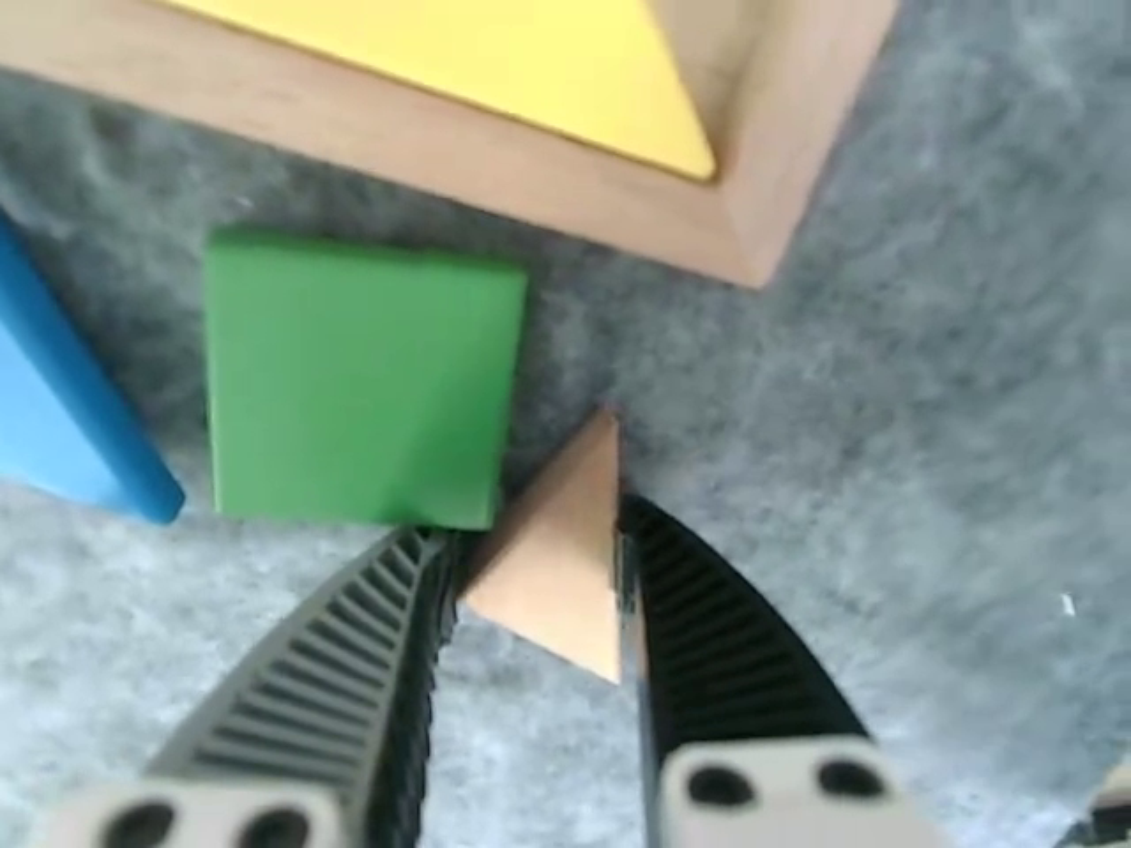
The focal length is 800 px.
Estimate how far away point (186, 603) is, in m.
0.123
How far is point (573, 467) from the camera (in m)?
0.110
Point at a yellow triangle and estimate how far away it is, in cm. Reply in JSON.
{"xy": [515, 64], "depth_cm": 8.3}
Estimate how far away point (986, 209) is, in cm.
10.6
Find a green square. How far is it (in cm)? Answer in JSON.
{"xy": [361, 380], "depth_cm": 9.8}
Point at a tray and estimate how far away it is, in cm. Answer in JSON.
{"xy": [780, 158], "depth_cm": 9.1}
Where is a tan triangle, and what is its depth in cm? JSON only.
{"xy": [550, 583], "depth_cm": 11.7}
